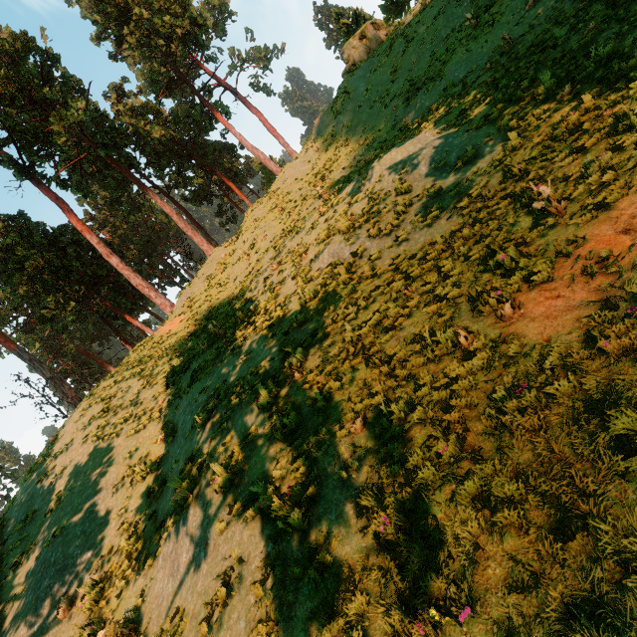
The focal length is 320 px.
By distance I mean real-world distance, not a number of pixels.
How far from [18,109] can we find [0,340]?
20.7m

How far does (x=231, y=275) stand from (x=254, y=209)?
7.19 metres

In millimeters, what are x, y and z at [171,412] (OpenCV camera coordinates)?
(-5794, 3712, 12570)

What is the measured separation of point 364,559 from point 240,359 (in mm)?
7307

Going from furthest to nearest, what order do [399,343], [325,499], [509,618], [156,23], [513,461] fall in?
1. [156,23]
2. [399,343]
3. [325,499]
4. [513,461]
5. [509,618]

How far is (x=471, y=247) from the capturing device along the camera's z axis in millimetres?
7570

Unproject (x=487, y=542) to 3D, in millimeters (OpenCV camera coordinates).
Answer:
(1764, 2347, 3330)

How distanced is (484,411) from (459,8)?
75.6 ft

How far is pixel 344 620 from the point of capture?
3676 millimetres

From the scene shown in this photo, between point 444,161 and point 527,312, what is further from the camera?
point 444,161

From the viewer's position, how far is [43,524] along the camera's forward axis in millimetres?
11734

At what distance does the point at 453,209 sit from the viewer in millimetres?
8945

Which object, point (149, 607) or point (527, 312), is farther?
point (149, 607)

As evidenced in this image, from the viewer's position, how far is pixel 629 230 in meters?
4.84

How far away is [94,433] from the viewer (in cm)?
1380

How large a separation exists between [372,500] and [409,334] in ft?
11.1

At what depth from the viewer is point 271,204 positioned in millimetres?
24672

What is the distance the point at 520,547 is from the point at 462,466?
104 centimetres

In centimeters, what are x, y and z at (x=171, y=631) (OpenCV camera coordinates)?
(-265, 565, 575)

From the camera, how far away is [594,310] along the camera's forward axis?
14.2ft

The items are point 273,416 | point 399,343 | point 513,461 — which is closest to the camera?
point 513,461

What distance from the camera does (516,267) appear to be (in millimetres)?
6137
